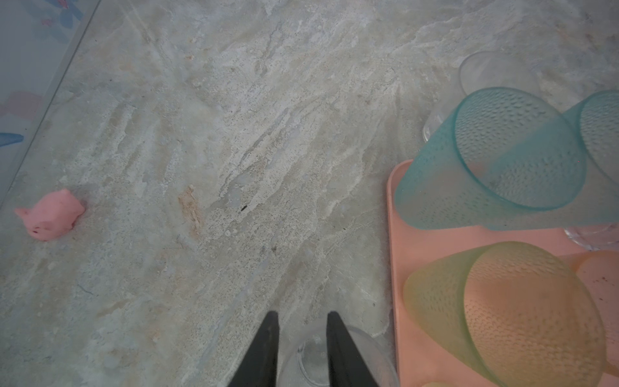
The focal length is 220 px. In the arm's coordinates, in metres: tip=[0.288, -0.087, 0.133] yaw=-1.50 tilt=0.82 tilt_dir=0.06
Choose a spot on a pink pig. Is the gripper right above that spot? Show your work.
Pink pig: at (50, 218)
Spot straight below the gripper: (300, 301)
Offset right in the picture ≈ -0.240 m
Offset up in the picture ≈ 0.071 m
Picture right, in the arm's axes = (cos(yaw), sin(yaw)) = (cos(-1.50), sin(-1.50)) = (0.071, -0.997)
Picture up, in the arm's axes = (-sin(yaw), cos(yaw)) = (0.997, 0.071)
Move = offset right * picture right + offset up * picture up = -0.240 * (0.071, -0.997) + 0.071 * (0.997, 0.071) = (0.054, 0.244) m
Target = tip + move = (0.288, -0.087) + (0.054, 0.244) = (0.342, 0.157) m
Distance to move = sqrt(0.054^2 + 0.244^2) = 0.250 m
Lined up (within 0.02 m)? 0.250 >= 0.02, so no
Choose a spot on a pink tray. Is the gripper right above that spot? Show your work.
Pink tray: at (426, 363)
Spot straight below the gripper: (300, 301)
Offset right in the picture ≈ 0.114 m
Offset up in the picture ≈ -0.048 m
Picture right, in the arm's axes = (cos(yaw), sin(yaw)) = (cos(-1.50), sin(-1.50)) = (0.071, -0.997)
Picture up, in the arm's axes = (-sin(yaw), cos(yaw)) = (0.997, 0.071)
Move = offset right * picture right + offset up * picture up = 0.114 * (0.071, -0.997) + (-0.048) * (0.997, 0.071) = (-0.040, -0.117) m
Target = tip + move = (0.288, -0.087) + (-0.040, -0.117) = (0.248, -0.204) m
Distance to move = sqrt((-0.040)^2 + (-0.117)^2) = 0.124 m
Lined up (within 0.02 m)? 0.124 >= 0.02, so no
